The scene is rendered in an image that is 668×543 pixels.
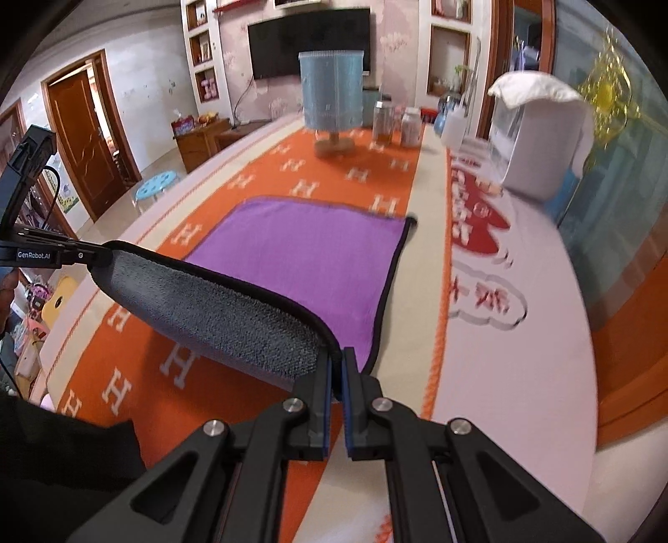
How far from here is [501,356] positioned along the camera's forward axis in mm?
231

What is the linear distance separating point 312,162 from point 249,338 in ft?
1.591

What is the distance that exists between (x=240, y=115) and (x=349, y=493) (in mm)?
2953

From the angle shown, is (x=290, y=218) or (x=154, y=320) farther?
(x=290, y=218)

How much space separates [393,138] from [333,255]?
1.598 feet

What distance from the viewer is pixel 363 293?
0.924 feet

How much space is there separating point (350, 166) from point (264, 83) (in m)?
2.229

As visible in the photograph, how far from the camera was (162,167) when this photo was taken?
8.296 feet

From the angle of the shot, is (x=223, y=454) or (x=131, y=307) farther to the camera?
(x=131, y=307)

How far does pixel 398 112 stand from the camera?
1.730ft

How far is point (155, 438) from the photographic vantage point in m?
0.179

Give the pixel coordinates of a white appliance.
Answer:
(539,146)

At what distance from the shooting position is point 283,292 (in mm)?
288

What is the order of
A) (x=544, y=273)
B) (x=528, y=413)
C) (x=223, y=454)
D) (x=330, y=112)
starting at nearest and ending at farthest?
1. (x=223, y=454)
2. (x=528, y=413)
3. (x=544, y=273)
4. (x=330, y=112)

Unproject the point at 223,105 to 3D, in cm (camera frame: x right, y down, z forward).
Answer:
(-116.4, -188.6, 196.7)

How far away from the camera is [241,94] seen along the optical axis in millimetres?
1903

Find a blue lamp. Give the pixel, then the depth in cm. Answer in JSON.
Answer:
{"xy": [332, 105], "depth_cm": 41.6}

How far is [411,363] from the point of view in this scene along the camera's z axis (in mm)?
235

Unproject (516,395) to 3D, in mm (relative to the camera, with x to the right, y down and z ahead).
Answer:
(191, 114, 200)
